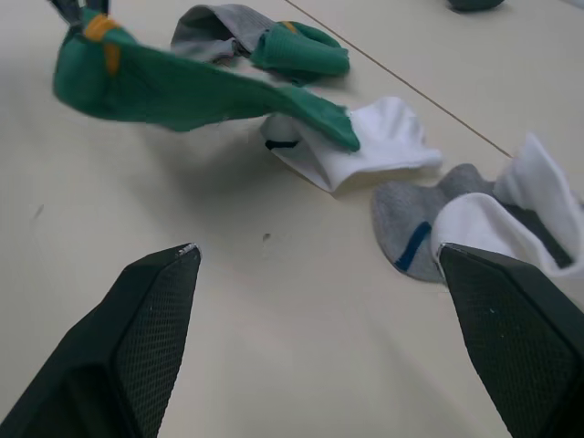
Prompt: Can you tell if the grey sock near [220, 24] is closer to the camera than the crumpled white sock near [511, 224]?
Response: No

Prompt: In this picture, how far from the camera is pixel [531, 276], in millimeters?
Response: 72 millimeters

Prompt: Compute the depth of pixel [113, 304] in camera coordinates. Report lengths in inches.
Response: 2.6 inches

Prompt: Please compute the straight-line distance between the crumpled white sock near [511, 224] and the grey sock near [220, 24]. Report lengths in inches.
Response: 13.7 inches

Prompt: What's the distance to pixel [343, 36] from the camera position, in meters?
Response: 0.419 meters

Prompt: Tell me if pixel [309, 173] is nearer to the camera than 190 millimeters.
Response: No

